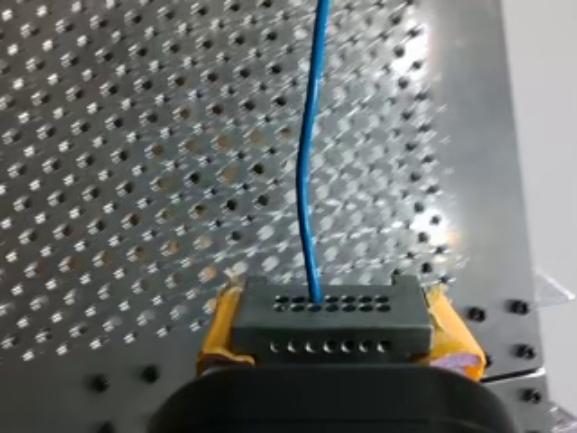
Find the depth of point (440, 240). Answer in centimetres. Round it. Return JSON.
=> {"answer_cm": 35}
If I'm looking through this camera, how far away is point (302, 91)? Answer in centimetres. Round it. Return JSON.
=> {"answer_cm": 34}
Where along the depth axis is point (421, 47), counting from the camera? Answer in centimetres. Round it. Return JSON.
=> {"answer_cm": 35}
